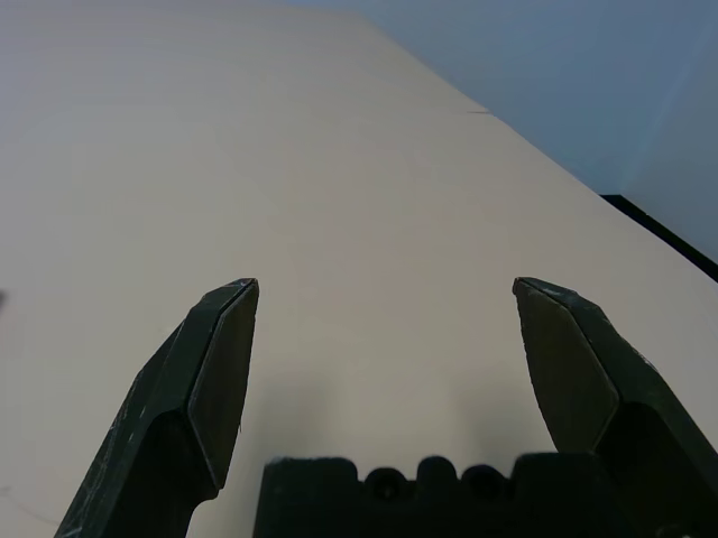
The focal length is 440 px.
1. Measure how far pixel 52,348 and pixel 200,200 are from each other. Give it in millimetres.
Estimated: 125 millimetres.
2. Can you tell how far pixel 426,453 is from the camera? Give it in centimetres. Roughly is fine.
About 15 centimetres from the camera.
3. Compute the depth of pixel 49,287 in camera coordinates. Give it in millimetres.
It's about 196 millimetres away.
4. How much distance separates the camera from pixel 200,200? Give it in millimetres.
269 millimetres, roughly.
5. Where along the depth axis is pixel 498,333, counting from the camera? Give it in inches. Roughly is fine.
I'd say 8 inches.
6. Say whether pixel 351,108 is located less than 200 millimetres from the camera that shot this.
No.
